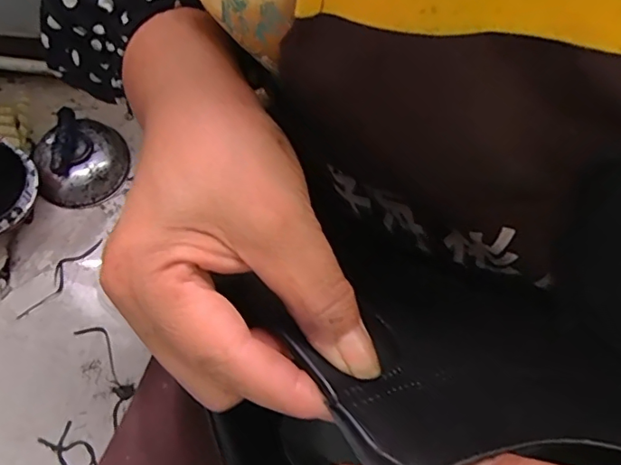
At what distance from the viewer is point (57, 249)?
29.09 inches

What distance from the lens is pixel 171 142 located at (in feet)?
0.59

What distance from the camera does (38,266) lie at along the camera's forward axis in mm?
726

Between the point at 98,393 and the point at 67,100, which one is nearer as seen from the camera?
the point at 98,393

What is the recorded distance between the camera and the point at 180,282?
162 mm

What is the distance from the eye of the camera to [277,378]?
0.17m

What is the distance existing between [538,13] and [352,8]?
51mm

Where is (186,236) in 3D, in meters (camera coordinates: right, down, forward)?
(-0.039, 0.001, 0.165)

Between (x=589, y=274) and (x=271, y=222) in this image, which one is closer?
(x=271, y=222)

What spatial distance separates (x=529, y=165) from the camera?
0.626 feet

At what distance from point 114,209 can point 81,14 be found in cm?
56.9

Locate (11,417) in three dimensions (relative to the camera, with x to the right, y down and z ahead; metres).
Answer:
(-0.379, 0.235, 0.642)

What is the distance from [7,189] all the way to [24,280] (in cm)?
14.2

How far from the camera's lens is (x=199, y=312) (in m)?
0.16

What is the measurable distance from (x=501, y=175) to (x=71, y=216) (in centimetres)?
70.5

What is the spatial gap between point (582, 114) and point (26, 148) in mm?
826

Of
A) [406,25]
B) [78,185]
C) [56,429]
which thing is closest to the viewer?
[406,25]

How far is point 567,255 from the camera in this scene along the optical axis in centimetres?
22.6

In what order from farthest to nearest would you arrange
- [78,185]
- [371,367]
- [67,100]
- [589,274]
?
[67,100]
[78,185]
[589,274]
[371,367]

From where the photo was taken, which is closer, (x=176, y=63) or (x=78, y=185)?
(x=176, y=63)

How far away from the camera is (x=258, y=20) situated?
18.2 centimetres

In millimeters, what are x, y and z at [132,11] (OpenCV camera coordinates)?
(-74, -92, 224)
